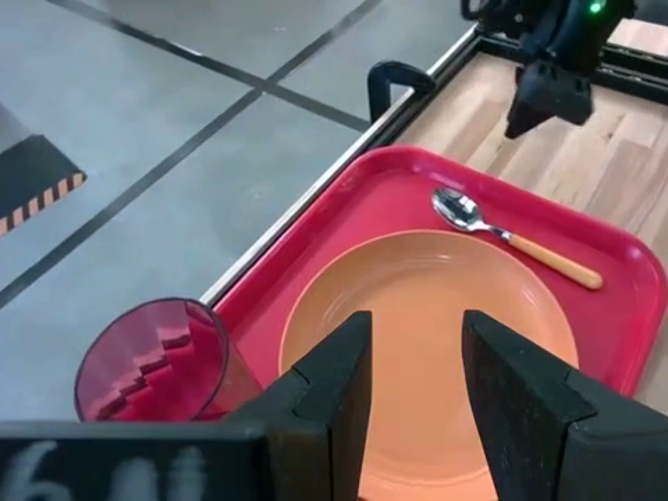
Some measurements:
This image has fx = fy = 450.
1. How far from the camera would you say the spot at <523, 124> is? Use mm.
Roughly 414 mm.
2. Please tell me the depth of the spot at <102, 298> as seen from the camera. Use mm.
About 1681 mm from the camera.
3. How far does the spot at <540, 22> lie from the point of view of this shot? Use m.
Somewhere near 0.346 m.
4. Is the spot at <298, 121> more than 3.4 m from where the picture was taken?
No.
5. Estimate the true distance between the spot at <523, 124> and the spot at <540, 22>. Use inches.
Somewhere around 3.7 in.
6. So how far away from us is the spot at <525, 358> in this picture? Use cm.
Roughly 7.6 cm from the viewpoint.
